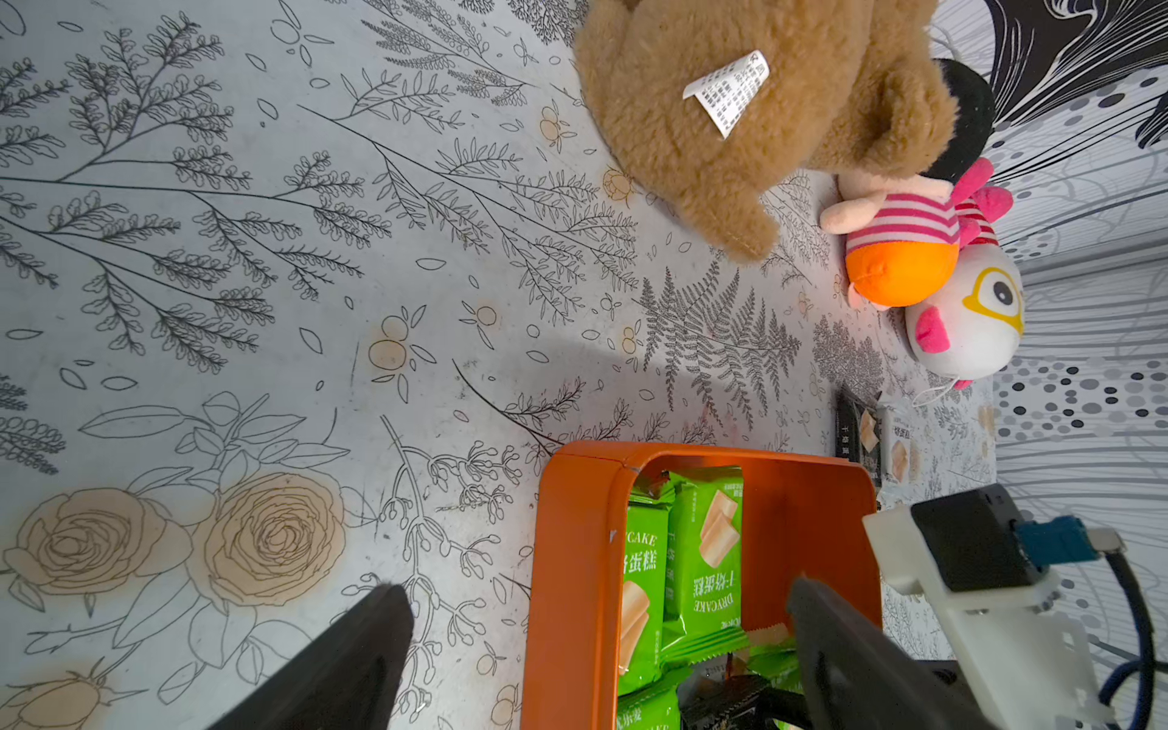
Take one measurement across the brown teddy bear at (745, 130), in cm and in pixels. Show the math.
Physical size ≈ 19.0 cm
Edges: (600, 130), (952, 130)
Size in the image = 952 − 600 = 352 px
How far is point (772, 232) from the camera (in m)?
0.19
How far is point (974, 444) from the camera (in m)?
0.52
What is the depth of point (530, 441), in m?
0.18
